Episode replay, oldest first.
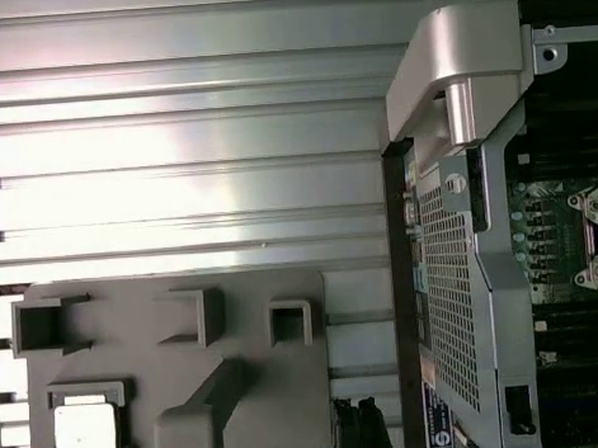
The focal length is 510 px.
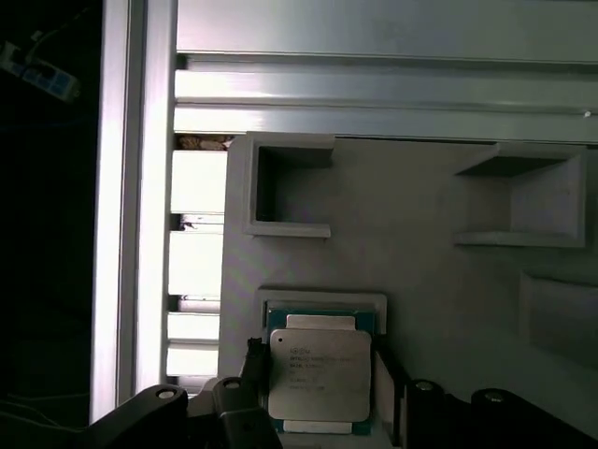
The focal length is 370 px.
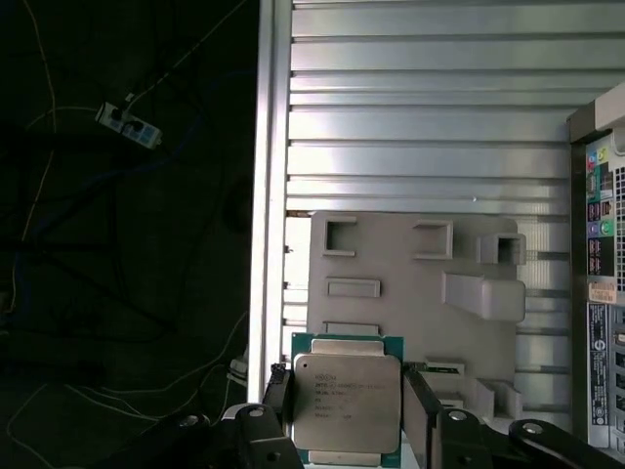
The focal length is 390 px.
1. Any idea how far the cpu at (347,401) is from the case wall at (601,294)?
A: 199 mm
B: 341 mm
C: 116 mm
B
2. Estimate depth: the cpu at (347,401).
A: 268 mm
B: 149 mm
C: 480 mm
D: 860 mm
B
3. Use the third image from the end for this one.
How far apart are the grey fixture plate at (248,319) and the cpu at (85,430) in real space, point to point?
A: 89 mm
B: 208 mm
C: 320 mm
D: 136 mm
D
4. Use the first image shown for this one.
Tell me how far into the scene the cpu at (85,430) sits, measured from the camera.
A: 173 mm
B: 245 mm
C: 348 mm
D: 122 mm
C
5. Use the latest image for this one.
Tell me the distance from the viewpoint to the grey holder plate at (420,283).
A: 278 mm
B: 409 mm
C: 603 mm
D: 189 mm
B
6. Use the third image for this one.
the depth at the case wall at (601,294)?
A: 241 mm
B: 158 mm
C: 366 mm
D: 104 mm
C
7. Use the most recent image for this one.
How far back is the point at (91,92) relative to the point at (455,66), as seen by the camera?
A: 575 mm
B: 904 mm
B
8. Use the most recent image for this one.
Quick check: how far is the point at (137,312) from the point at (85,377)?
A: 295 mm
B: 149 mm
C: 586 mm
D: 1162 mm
A
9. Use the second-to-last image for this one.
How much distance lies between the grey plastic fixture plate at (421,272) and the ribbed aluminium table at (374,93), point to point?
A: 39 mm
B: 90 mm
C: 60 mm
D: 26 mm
B
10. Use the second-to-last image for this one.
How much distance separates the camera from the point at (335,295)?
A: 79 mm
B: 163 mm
B
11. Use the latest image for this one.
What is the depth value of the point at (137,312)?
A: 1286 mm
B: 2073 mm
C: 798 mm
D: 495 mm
A
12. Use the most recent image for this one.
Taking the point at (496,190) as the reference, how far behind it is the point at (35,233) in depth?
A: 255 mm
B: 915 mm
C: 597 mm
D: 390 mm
B
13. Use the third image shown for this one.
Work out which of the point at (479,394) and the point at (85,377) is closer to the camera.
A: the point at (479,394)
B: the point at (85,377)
A
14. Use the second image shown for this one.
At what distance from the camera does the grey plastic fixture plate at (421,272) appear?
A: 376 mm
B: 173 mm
B
